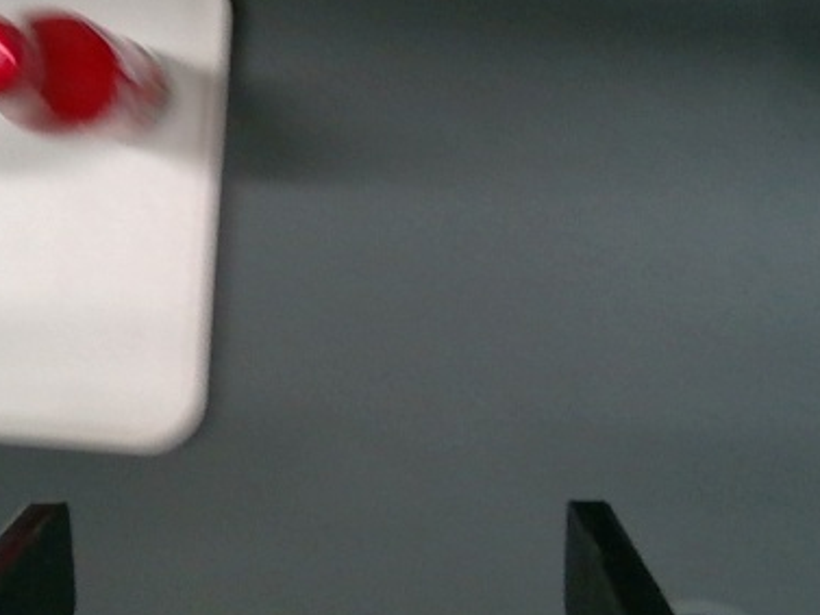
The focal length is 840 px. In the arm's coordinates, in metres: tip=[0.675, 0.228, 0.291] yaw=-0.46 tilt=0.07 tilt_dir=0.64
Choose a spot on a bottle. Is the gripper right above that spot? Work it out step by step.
Bottle: at (46, 66)
Where the gripper would land: (330, 291)
Offset right in the picture ~ -0.098 m
Offset up in the picture ~ 0.104 m
Picture right, in the arm's axes = (cos(yaw), sin(yaw)) = (cos(-0.46), sin(-0.46)) = (0.896, -0.444)
Picture up, in the arm's axes = (-sin(yaw), cos(yaw)) = (0.444, 0.896)
Move = offset right * picture right + offset up * picture up = -0.098 * (0.896, -0.444) + 0.104 * (0.444, 0.896) = (-0.042, 0.137) m
Goal = tip + move = (0.675, 0.228) + (-0.042, 0.137) = (0.633, 0.365) m
Distance to move = sqrt((-0.042)**2 + 0.137**2) = 0.143 m
Lined up (within 0.02 m)? 0.143 >= 0.02, so no
